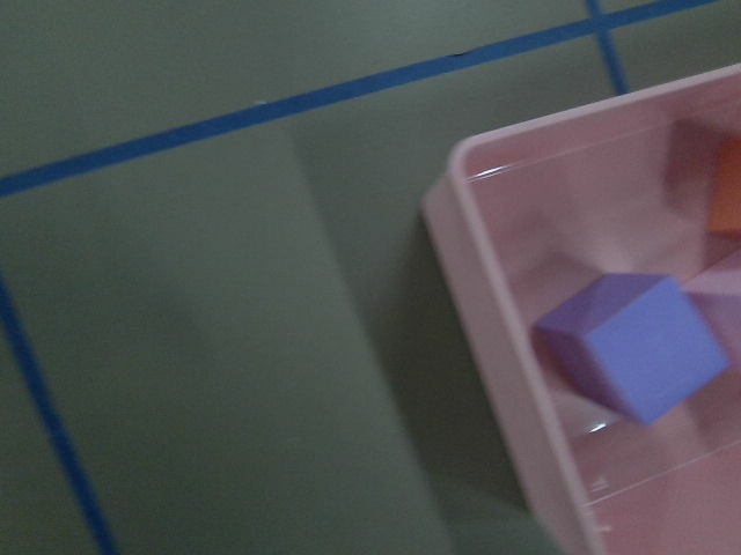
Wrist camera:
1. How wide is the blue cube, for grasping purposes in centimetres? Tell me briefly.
Close to 8.3cm.
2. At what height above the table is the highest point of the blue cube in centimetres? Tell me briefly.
It reaches 7.2cm.
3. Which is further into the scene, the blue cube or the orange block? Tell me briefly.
The more distant is the orange block.
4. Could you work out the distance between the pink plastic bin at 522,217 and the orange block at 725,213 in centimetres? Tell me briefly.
Looks like 13.5cm.
